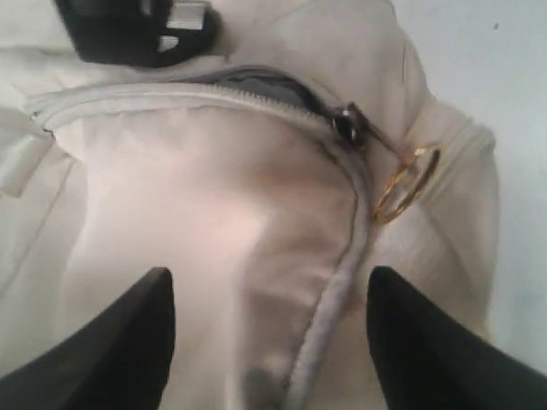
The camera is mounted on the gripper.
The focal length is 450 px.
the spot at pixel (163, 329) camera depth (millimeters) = 110
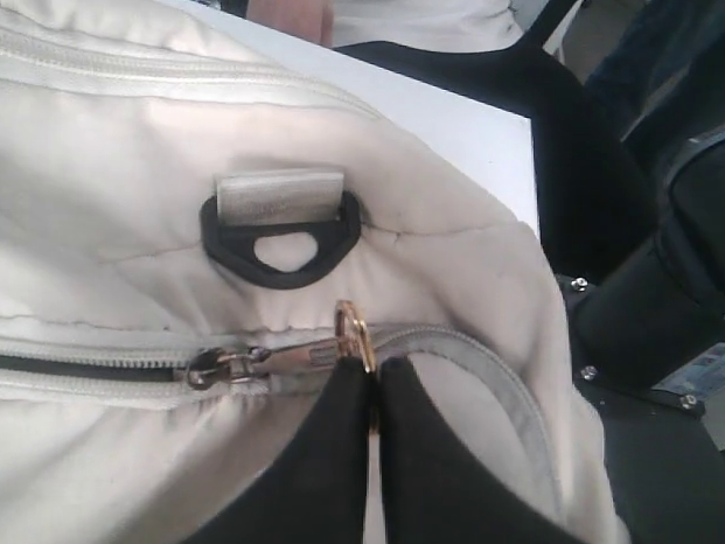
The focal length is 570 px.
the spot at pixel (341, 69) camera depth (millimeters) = 532
